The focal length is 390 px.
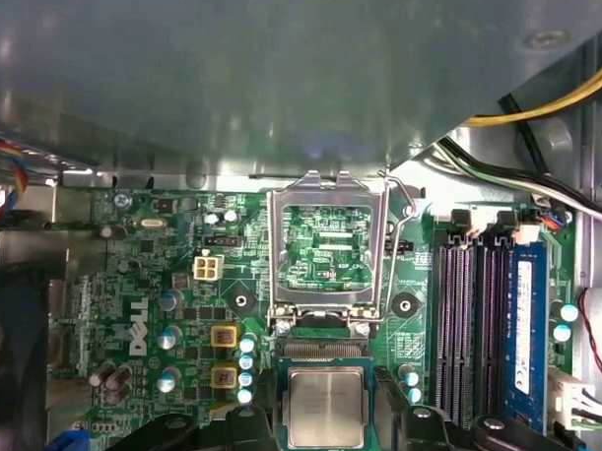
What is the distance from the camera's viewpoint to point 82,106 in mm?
91

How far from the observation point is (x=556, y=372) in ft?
0.558

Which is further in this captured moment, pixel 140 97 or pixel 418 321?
pixel 418 321

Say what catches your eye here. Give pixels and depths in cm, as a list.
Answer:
- socket [324,349]: 15.8 cm
- green motherboard [147,284]: 17.9 cm
- cpu [326,406]: 15.0 cm
- grey metal box [284,66]: 6.5 cm

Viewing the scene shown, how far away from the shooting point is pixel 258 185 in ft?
0.617

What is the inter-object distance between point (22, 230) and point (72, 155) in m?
0.034

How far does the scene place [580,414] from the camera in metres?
0.154

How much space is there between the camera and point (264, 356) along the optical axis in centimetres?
17.8

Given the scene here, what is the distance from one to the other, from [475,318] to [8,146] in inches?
7.59

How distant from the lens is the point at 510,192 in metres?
0.188

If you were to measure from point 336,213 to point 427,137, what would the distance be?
0.079 metres

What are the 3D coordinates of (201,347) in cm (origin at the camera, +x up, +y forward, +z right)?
(-5.6, 17.8, -4.6)

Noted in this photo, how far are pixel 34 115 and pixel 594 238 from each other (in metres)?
0.230

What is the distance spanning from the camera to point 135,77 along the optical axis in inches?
2.83

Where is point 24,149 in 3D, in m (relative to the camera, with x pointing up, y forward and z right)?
(0.026, 0.135, -0.096)

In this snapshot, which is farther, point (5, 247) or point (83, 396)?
point (83, 396)

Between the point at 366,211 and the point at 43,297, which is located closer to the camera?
the point at 43,297

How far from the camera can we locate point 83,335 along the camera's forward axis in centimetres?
17.8
